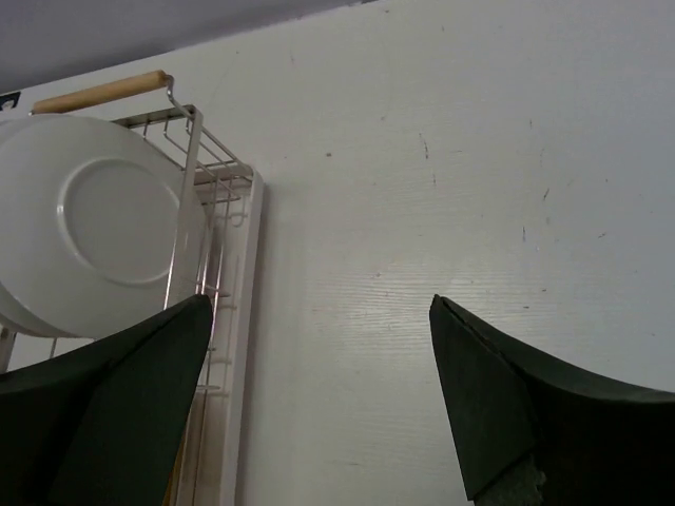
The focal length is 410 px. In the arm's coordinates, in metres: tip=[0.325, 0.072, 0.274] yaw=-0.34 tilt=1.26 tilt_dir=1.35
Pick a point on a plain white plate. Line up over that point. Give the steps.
Plain white plate: pixel (90, 221)
Spot straight below the gripper: (423, 369)
Offset right in the picture ≈ -0.229 m
Offset up in the picture ≈ 0.101 m
Picture right, in the arm's axes = (cos(yaw), sin(yaw)) = (cos(-0.34), sin(-0.34)) = (0.943, -0.333)
Picture up, in the arm's axes = (-sin(yaw), cos(yaw)) = (0.333, 0.943)
Move = offset right × picture right + offset up × picture up = -0.229 × (0.943, -0.333) + 0.101 × (0.333, 0.943) = (-0.182, 0.171) m
New position = tip + move = (0.325, 0.072) + (-0.182, 0.171) = (0.143, 0.243) m
Length of the move = √((-0.182)² + 0.171²) = 0.250 m
Lined up already (within 0.02 m)? 0.250 ≥ 0.02, so no
